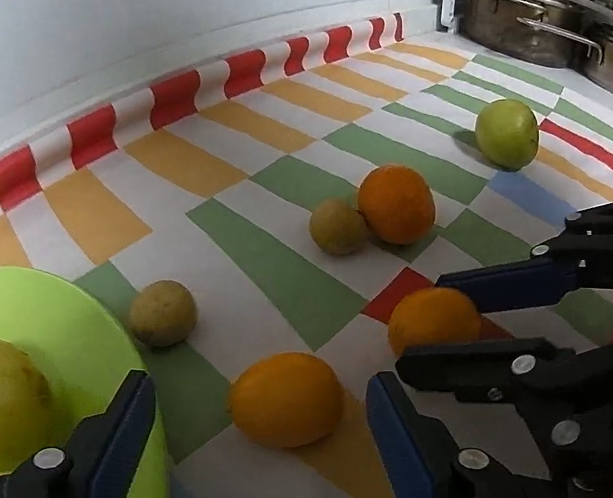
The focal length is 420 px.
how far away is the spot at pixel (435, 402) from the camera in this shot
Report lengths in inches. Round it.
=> 6 inches.
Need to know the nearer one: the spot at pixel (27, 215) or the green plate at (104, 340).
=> The green plate at (104, 340).
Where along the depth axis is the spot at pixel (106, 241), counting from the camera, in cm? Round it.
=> 21 centimeters.
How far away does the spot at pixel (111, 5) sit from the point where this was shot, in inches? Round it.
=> 10 inches.
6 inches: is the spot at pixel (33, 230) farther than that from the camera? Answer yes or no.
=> Yes.
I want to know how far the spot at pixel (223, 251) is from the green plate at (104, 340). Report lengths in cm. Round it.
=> 8 centimeters.
